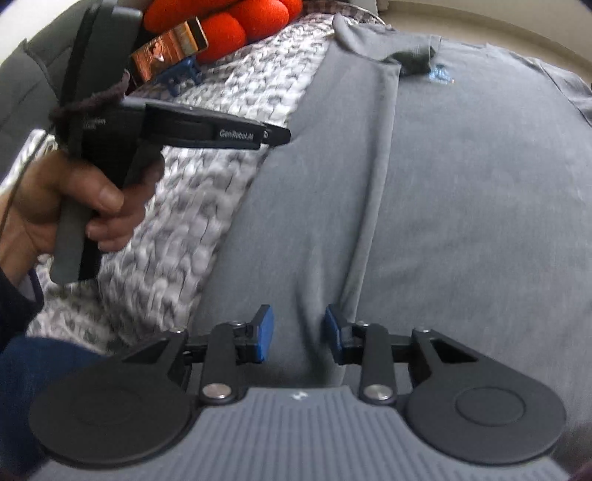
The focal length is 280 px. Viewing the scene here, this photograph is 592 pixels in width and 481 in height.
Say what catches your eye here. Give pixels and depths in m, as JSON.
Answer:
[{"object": "shiny box", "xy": [170, 48], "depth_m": 0.357}, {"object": "shirt", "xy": [463, 204], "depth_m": 0.175}]

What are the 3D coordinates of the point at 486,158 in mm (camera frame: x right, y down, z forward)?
(161, -75, 187)

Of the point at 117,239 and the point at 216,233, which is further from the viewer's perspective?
the point at 216,233

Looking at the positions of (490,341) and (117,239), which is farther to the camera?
(117,239)

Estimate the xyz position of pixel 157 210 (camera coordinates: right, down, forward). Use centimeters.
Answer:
(-14.8, -3.8, 26.2)

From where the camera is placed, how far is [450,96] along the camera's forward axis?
0.763 ft

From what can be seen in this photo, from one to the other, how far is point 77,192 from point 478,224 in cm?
25.6

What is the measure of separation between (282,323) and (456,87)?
1.004 ft

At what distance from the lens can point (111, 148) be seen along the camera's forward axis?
0.125 m

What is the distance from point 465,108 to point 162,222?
32.8 centimetres

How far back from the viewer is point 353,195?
0.202 metres

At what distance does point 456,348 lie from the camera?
2.90 inches

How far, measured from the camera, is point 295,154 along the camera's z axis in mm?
234

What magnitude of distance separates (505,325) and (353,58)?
1.125 ft

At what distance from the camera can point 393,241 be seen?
0.177 metres

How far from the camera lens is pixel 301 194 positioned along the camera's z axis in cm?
21.1

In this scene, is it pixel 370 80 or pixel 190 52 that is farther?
pixel 190 52

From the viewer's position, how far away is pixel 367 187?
0.202m
